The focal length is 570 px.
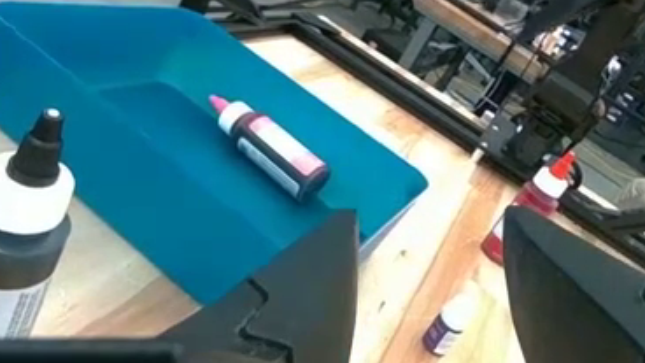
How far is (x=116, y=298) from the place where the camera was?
30.1 cm

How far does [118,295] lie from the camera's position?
303 mm

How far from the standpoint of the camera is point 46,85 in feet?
1.06

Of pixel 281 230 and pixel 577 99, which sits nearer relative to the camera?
pixel 281 230

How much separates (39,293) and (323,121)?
0.27 metres

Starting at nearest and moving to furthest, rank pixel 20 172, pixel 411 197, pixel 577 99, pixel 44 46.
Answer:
pixel 20 172 < pixel 44 46 < pixel 411 197 < pixel 577 99

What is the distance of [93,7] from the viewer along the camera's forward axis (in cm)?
40.4

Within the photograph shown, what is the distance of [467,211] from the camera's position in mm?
586

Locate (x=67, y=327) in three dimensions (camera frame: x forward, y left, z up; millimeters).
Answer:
(277, 115, -65)

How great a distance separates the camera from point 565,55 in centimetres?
64.6

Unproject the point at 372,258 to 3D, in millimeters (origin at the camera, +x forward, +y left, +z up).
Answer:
(436, -39, -58)

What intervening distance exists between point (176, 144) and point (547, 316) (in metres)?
0.38

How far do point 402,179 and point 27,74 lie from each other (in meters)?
0.26

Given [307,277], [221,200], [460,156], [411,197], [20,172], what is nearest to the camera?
[307,277]

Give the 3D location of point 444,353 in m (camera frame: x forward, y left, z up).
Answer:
(0.379, -0.082, -0.113)

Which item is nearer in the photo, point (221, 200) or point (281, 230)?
point (221, 200)

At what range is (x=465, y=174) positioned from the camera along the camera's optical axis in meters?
0.67

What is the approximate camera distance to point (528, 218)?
95 millimetres

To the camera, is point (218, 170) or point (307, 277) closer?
point (307, 277)

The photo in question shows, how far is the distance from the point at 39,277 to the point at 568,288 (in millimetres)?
187

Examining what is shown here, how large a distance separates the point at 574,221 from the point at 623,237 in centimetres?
6.6

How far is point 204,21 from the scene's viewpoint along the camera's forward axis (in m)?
0.48

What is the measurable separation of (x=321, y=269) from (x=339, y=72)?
70.0 centimetres
